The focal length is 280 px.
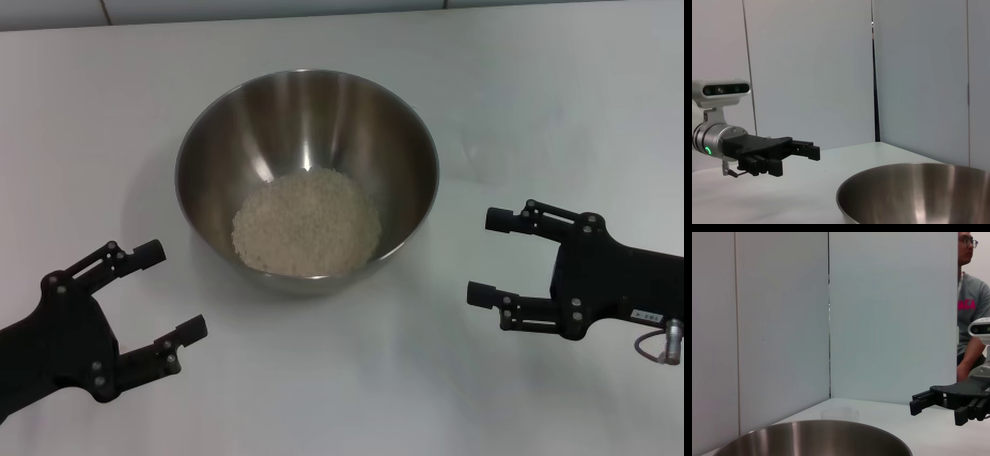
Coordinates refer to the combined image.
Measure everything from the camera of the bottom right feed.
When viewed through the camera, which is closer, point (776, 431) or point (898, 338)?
point (776, 431)

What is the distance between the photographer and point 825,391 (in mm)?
939

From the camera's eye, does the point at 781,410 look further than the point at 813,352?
No

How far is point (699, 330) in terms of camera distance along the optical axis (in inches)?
20.56

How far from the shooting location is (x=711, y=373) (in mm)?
547

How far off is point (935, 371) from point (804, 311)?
41.5 centimetres

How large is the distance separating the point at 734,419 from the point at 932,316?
0.58m

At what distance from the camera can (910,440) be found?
0.59m

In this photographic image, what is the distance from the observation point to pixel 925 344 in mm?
827

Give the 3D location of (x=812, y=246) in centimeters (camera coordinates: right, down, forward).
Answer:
(-7.8, -30.1, 86.8)

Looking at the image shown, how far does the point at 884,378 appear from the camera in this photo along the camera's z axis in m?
0.88

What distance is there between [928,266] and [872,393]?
41.6cm

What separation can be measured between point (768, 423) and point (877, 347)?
398 mm

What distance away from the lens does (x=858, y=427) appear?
40.2 cm

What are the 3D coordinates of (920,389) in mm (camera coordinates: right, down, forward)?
(243, 129, 839)

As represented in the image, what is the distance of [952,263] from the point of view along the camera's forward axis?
792mm

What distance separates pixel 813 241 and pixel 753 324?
0.37m

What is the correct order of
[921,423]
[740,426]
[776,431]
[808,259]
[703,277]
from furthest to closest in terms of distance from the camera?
[808,259], [921,423], [740,426], [703,277], [776,431]

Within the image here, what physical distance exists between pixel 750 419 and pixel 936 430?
418 millimetres

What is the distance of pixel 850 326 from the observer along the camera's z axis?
3.053 feet

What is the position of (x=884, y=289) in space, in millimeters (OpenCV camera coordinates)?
(142, -171, 875)

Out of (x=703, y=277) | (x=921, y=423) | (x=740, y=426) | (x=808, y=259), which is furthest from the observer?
(x=808, y=259)
